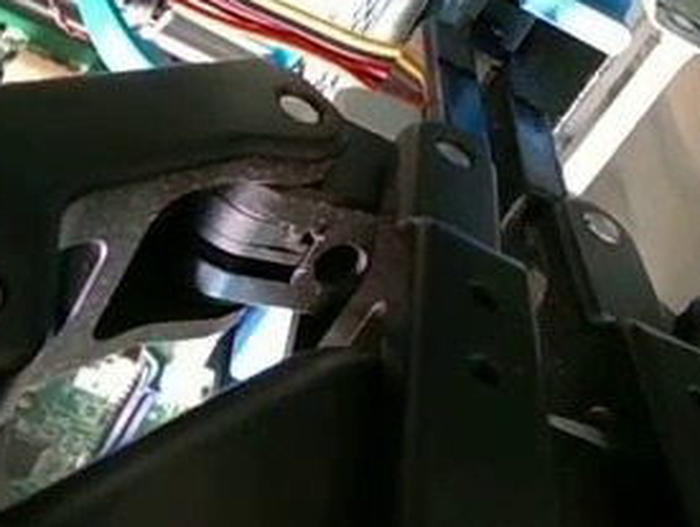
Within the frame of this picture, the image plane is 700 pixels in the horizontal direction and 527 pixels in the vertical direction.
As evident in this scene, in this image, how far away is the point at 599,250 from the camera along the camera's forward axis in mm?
123

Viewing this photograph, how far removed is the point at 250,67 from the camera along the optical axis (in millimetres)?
112

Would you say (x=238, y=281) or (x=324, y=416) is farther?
(x=238, y=281)

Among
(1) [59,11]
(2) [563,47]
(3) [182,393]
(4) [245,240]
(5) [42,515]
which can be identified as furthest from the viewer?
(3) [182,393]

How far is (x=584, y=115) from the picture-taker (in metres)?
0.161

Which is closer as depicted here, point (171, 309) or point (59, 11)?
point (171, 309)

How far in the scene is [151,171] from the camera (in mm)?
92

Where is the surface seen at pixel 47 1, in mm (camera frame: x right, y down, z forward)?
(-93, -81, 308)

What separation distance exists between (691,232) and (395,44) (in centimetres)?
11.3

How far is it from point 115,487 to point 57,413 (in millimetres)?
354

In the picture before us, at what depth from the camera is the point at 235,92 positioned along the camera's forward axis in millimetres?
107

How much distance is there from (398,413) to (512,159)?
0.068 metres

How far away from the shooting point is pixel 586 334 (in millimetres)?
107

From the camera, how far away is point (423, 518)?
0.224ft

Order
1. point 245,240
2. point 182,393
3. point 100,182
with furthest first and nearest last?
point 182,393 → point 245,240 → point 100,182

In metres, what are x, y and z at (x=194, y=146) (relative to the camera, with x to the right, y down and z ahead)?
(-0.015, -0.011, 0.097)

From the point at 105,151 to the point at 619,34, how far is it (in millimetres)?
83

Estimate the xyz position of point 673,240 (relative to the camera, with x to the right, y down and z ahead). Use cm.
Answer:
(8.1, -0.6, 24.9)

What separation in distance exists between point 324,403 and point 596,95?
94 millimetres

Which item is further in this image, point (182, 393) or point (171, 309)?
point (182, 393)

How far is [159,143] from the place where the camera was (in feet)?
0.311

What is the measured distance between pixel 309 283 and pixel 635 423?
40mm

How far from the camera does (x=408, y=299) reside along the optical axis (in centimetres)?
9.0
